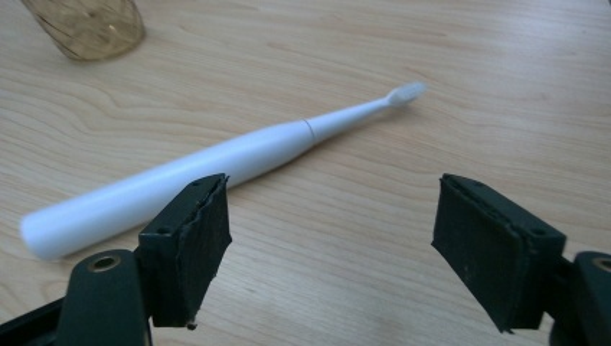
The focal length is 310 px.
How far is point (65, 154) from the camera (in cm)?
20.0
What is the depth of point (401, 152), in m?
0.191
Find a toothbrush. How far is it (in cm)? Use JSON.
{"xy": [179, 173], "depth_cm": 16.5}
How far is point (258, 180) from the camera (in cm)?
18.2
